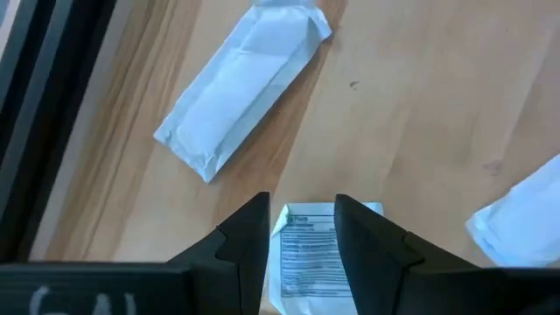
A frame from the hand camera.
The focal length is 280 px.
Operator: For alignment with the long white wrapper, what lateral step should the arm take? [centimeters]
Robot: 2.7 cm left
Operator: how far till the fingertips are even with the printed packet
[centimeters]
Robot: 0.9 cm
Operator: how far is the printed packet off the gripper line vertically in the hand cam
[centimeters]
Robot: 1.5 cm down
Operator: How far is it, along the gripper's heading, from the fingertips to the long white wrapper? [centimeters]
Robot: 2.6 cm
